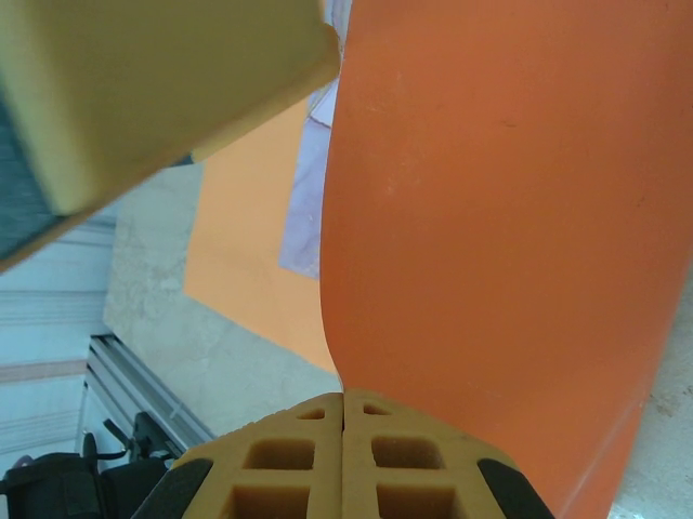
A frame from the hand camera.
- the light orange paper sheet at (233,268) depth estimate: 15.5 inches.
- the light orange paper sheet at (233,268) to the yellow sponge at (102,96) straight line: 14.3 inches.
